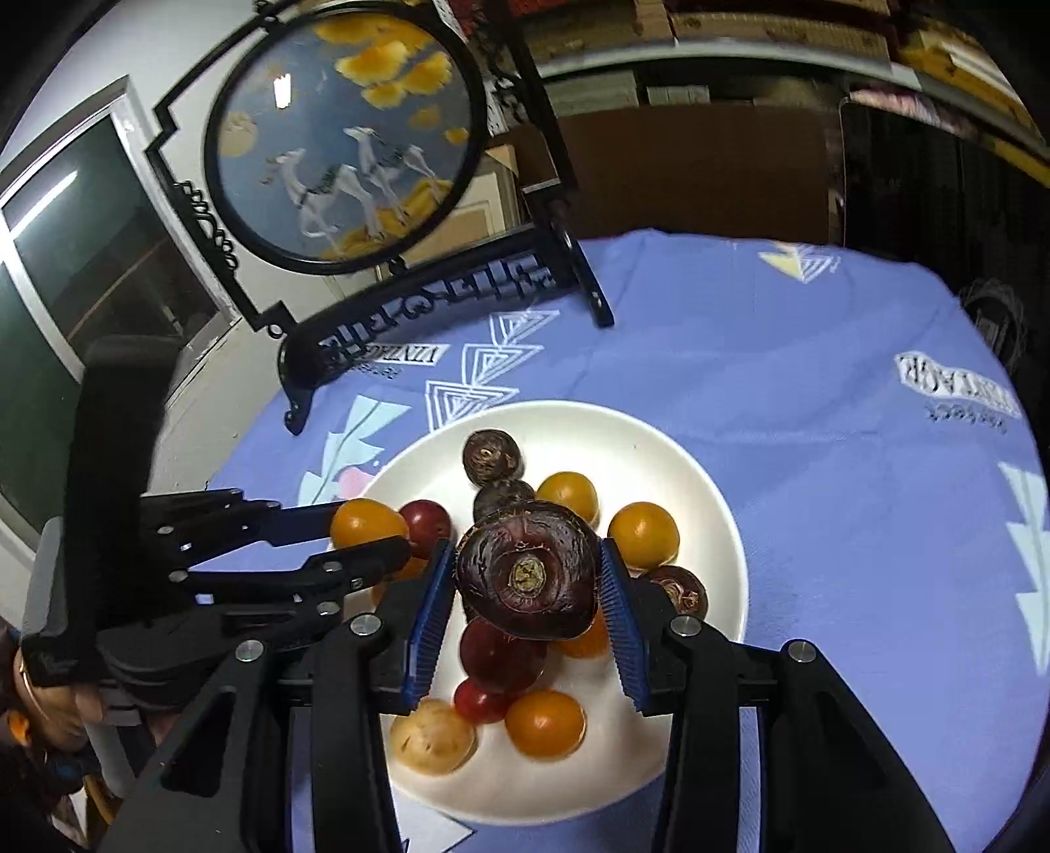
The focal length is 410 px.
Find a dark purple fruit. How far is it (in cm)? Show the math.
Position in the image: (526, 567)
Endpoints: (524, 638), (529, 501)
Size in the image = sqrt((529 - 524)^2 + (638 - 501)^2) = 137 px
Actual size ≈ 4.2 cm
Depth = focal length * actual size / size in the image = 410 * 4.2 / 137 = 12.6 cm
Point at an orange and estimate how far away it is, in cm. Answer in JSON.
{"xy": [643, 528], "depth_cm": 19.2}
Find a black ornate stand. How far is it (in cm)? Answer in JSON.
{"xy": [537, 258], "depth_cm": 39.4}
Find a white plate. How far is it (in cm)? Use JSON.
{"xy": [629, 460], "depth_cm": 24.5}
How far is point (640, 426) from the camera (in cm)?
23.8
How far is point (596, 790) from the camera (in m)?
0.126
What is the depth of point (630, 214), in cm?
90.7
